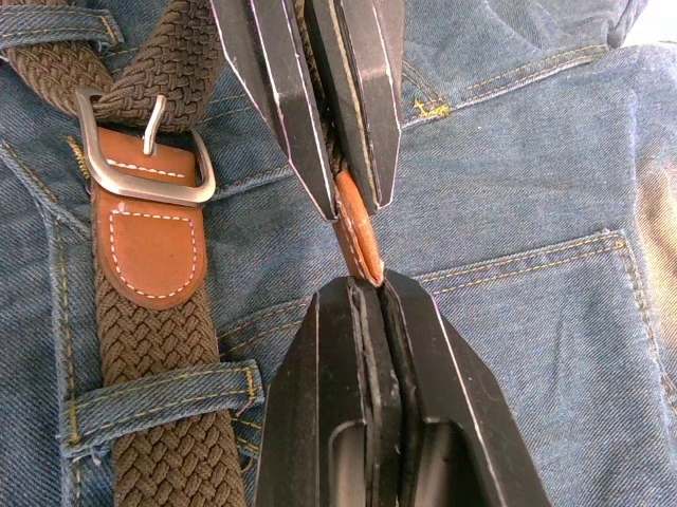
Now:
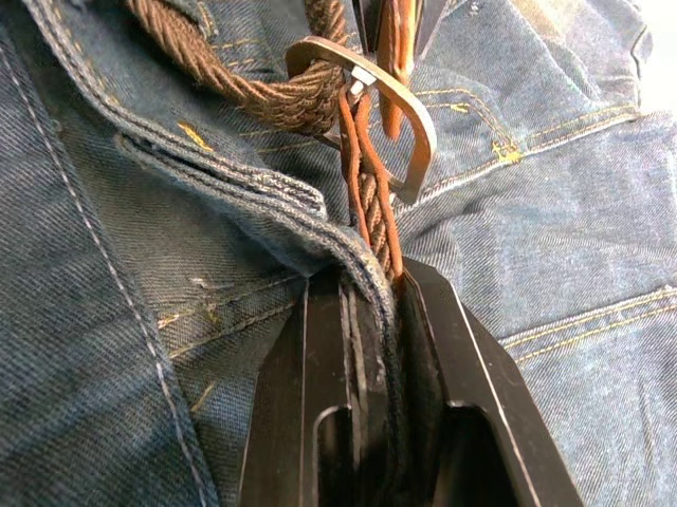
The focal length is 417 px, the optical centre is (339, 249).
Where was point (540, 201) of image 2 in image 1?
[461, 152]
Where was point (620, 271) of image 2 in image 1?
[552, 216]
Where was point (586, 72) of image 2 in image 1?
[546, 16]
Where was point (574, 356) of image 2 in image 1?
[480, 296]
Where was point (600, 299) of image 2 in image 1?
[524, 243]
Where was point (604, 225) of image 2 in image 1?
[544, 171]
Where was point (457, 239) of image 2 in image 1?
hidden
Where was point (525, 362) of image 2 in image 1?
hidden
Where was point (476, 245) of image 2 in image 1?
hidden
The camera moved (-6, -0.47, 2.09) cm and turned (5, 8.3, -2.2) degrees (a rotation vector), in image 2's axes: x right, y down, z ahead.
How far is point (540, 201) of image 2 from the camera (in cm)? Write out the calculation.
In image 1: (461, 152)
Lens distortion: small
Corrected for the turn = (461, 152) rotated by (-5, -8.3, 2.2) degrees = (399, 196)
Shift in x = 399 - 540 = -141 px
Pixels from centre = 399 - 339 = 60 px
Depth = (focal length * move right - pixels from centre * move ahead) / shift = (417 * (-6) - 60 * 2.09) / (-141) = (-2502 - 125.4) / (-141) = -2627.4 / (-141) = 18.6 cm
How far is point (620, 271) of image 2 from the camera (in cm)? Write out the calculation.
In image 1: (552, 216)
Lens distortion: small
Corrected for the turn = (552, 216) rotated by (-5, -8.3, 2.2) degrees = (481, 260)
Shift in x = 481 - 620 = -139 px
Pixels from centre = 481 - 339 = 142 px
Depth = (focal length * move right - pixels from centre * move ahead) / shift = (417 * (-6) - 142 * 2.09) / (-139) = (-2502 - 296.78) / (-139) = -2798.78 / (-139) = 20.1 cm
